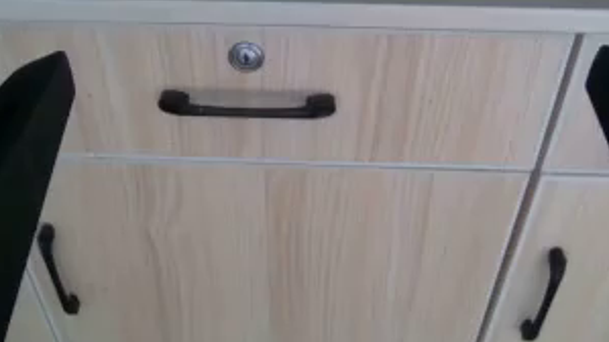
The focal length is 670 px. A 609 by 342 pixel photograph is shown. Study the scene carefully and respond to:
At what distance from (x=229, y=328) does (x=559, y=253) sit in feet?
0.91

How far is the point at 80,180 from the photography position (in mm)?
435

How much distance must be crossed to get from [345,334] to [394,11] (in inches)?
13.05

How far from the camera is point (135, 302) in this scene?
55.4cm

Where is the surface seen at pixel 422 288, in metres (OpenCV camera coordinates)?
(0.093, 0.091, 0.539)

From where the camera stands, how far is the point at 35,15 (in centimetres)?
34.9

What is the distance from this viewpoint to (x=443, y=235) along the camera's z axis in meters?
0.48

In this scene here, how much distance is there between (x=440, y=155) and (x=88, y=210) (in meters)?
0.24

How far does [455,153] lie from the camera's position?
414 mm

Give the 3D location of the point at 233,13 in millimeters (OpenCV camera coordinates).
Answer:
(-38, -85, 350)

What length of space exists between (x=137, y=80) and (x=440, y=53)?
168 mm

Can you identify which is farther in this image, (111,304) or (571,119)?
(111,304)

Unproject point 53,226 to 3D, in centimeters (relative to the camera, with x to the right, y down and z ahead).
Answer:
(-18.0, 4.0, 47.7)

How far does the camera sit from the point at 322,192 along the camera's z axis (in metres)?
0.44

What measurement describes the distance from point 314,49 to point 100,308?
330 millimetres

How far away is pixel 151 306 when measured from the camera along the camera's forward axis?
22.01 inches

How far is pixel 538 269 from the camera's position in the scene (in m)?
0.52

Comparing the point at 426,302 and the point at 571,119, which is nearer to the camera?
the point at 571,119

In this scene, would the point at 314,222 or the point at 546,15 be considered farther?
the point at 314,222

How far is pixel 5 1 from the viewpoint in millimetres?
351

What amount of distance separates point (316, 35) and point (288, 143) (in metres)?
0.08
